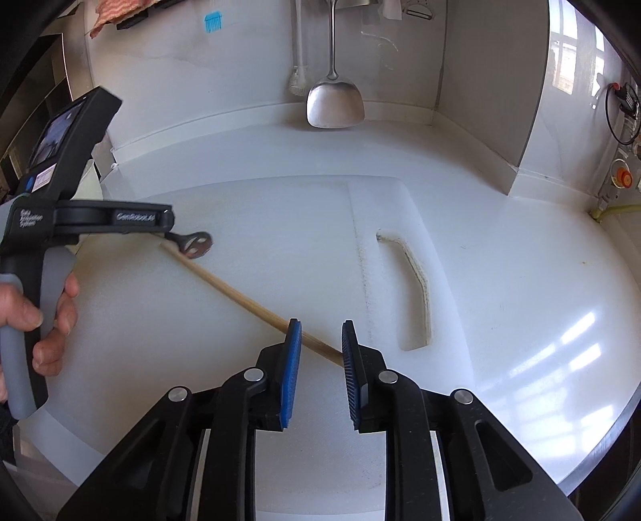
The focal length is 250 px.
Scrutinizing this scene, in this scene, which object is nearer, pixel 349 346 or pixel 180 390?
pixel 180 390

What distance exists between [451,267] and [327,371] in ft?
0.416

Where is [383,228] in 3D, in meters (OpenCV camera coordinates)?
(0.050, -0.036, 0.193)

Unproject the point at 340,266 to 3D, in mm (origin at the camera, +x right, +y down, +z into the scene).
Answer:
(12, -5, 168)

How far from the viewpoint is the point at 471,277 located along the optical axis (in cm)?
17.1

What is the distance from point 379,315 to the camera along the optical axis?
14.5cm

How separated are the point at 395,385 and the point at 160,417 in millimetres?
74

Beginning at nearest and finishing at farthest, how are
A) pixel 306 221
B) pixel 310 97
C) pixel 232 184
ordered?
pixel 306 221
pixel 232 184
pixel 310 97

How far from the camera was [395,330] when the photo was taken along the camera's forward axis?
0.456ft

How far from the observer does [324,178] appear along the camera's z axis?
242 mm

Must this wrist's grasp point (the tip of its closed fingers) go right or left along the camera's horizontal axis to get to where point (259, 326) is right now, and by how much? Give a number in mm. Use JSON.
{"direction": "left", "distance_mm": 38}

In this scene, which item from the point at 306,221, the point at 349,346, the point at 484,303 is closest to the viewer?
the point at 349,346

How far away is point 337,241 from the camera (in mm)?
184

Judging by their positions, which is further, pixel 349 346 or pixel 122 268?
pixel 122 268

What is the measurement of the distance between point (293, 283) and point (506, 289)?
0.173m

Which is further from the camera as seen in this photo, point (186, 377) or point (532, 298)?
point (532, 298)

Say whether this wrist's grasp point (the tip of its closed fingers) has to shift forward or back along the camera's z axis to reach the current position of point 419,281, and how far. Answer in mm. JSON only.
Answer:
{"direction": "forward", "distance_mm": 33}

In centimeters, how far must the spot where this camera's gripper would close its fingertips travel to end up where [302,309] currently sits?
2.7

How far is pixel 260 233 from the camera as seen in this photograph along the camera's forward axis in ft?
0.624

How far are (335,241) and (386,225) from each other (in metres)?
0.047

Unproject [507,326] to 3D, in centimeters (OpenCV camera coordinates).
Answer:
(13.8, 3.9, 14.2)

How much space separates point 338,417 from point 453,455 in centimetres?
7.0

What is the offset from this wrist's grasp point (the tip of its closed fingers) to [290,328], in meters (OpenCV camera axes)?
(-0.015, -0.012, -0.021)

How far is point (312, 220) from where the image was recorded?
19.9 cm

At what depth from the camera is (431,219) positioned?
0.702 feet

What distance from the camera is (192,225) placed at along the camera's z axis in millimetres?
201

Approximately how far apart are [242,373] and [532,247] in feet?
0.957
